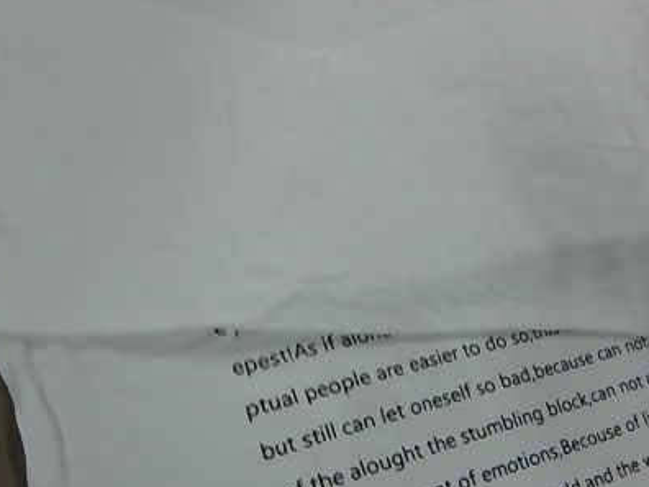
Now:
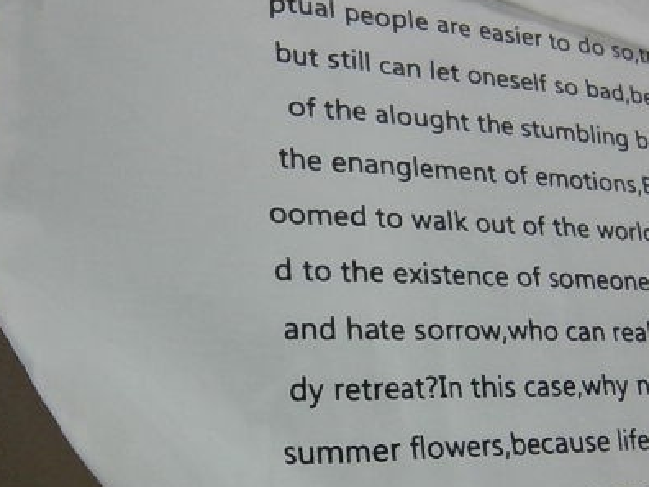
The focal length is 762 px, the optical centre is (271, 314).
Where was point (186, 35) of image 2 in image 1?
[190, 465]
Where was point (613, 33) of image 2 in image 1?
[508, 326]
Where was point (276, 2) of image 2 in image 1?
[251, 408]
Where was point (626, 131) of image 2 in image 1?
[539, 406]
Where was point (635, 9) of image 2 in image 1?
[519, 295]
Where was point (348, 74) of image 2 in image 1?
[321, 448]
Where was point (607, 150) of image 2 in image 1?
[528, 428]
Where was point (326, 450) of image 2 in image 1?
out of view
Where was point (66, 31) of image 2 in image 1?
out of view
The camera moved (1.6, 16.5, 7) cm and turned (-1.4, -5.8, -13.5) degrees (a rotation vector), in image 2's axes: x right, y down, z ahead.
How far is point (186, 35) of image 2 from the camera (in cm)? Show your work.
Match in image 1: (190, 465)
Lens distortion: small
With the camera's turn undone = (190, 465) rotated by (1.4, 5.8, 13.5) degrees = (237, 431)
Shift in y = 431 - 35 = 396 px
Pixels from centre = 431 - 314 = 117 px
Depth = (focal length * move down - pixels from centre * move ahead) / shift = (762 * 16.5 - 117 * 7) / 396 = (12573 - 819) / 396 = 11754 / 396 = 29.7 cm
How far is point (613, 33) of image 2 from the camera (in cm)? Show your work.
Match in image 1: (508, 326)
Lens distortion: small
With the camera's turn undone = (508, 326) rotated by (1.4, 5.8, 13.5) degrees = (587, 374)
Shift in y = 374 - 33 = 341 px
Pixels from centre = 374 - 314 = 60 px
Depth = (focal length * move down - pixels from centre * move ahead) / shift = (762 * 16.5 - 60 * 7) / 341 = (12573 - 420) / 341 = 12153 / 341 = 35.6 cm
